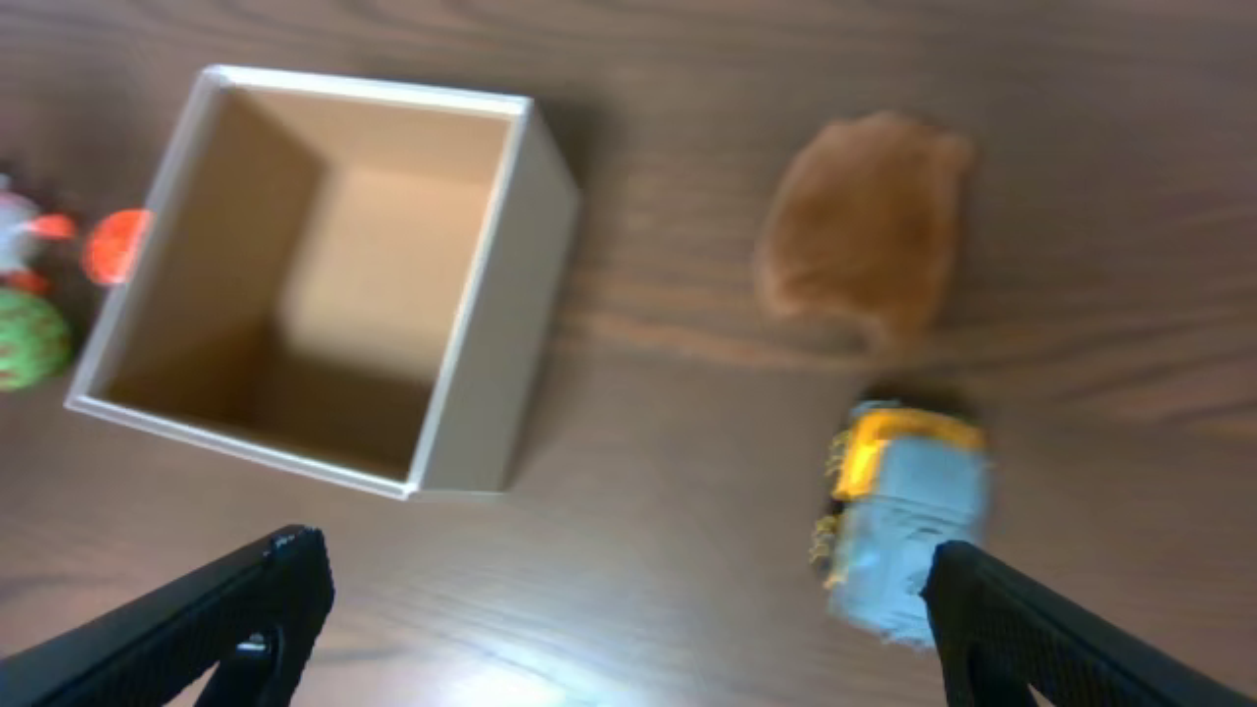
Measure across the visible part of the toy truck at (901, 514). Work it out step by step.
Physical size ≈ 10.0 cm
Endpoints: (878, 633), (922, 408)
Size in the image = √((922 - 878)² + (633 - 408)²) = 229 px
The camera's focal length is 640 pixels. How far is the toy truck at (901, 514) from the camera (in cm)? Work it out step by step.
Depth = focal length · physical size / size in the image = 640 · 10.0 / 229 = 27.9 cm
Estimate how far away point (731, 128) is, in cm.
38.8
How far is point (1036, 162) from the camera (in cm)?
35.2
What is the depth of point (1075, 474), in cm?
31.2
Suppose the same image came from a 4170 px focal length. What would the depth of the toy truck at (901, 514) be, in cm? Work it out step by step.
Depth = focal length · physical size / size in the image = 4170 · 10.0 / 229 = 182.1 cm
